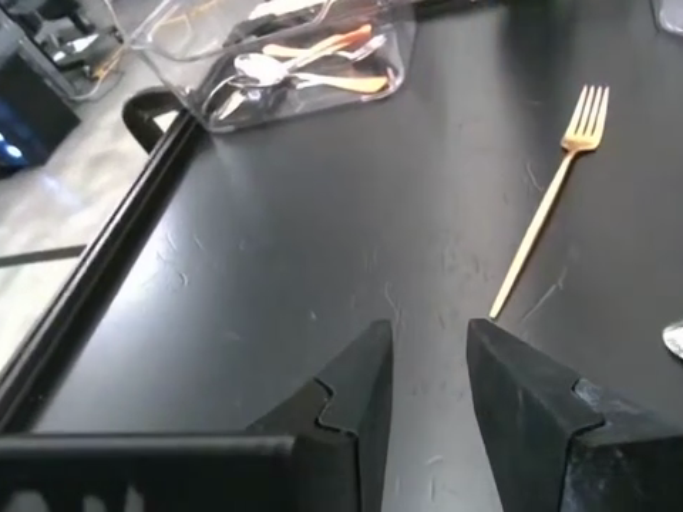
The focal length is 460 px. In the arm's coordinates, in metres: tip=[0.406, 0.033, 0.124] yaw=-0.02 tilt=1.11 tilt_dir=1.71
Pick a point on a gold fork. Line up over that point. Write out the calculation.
Gold fork: at (584, 134)
Spot straight below the gripper: (498, 489)
Offset right in the picture ≈ 0.092 m
Offset up in the picture ≈ 0.212 m
Picture right, in the arm's axes = (cos(yaw), sin(yaw)) = (cos(-0.02), sin(-0.02)) = (1.000, -0.020)
Picture up, in the arm's axes = (-sin(yaw), cos(yaw)) = (0.020, 1.000)
Move = offset right × picture right + offset up × picture up = 0.092 × (1.000, -0.020) + 0.212 × (0.020, 1.000) = (0.096, 0.210) m
Goal = tip + move = (0.406, 0.033) + (0.096, 0.210) = (0.502, 0.243) m
Length of the move = √(0.096² + 0.210²) = 0.231 m
Already lined up (within 0.02 m)? 0.231 ≥ 0.02, so no
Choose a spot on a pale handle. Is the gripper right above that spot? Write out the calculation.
Pale handle: at (545, 206)
Spot straight below the gripper: (498, 489)
Offset right in the picture ≈ 0.054 m
Offset up in the picture ≈ 0.154 m
Picture right, in the arm's axes = (cos(yaw), sin(yaw)) = (cos(-0.02), sin(-0.02)) = (1.000, -0.020)
Picture up, in the arm's axes = (-sin(yaw), cos(yaw)) = (0.020, 1.000)
Move = offset right × picture right + offset up × picture up = 0.054 × (1.000, -0.020) + 0.154 × (0.020, 1.000) = (0.057, 0.153) m
Goal = tip + move = (0.406, 0.033) + (0.057, 0.153) = (0.463, 0.186) m
Length of the move = √(0.057² + 0.153²) = 0.163 m
Lined up (within 0.02 m)? 0.163 ≥ 0.02, so no
